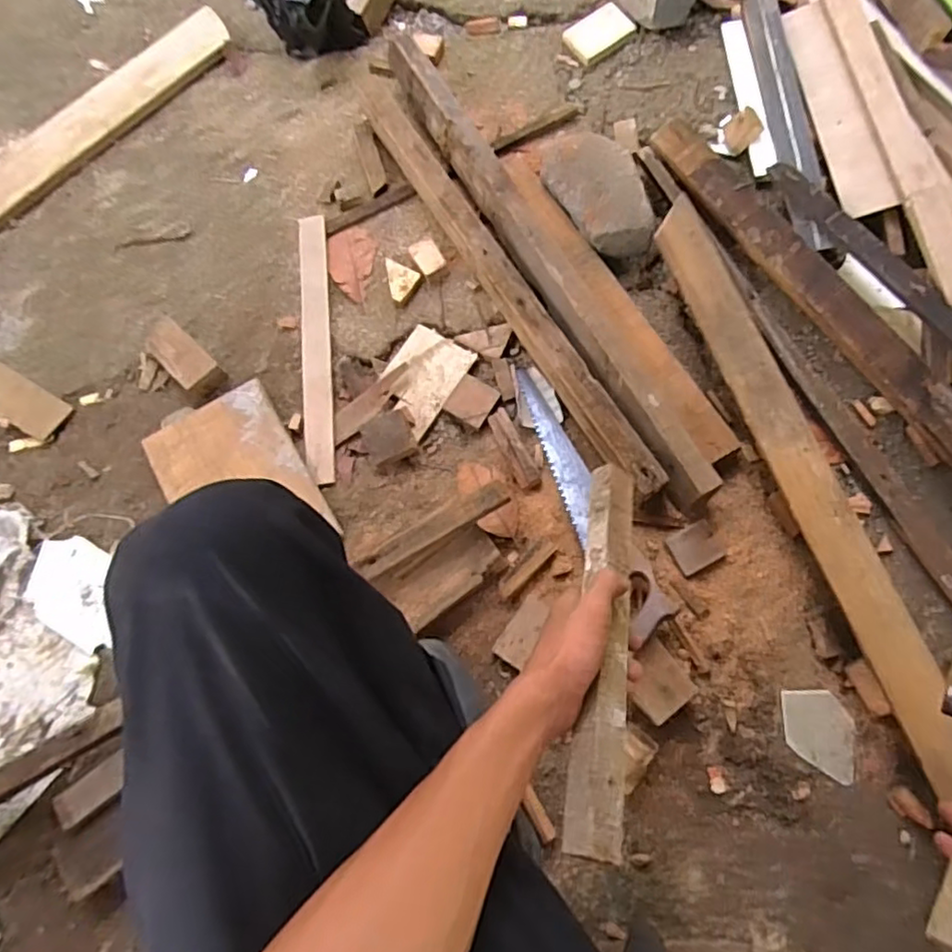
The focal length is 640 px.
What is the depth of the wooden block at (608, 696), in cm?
49.8
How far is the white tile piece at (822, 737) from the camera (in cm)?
72.4
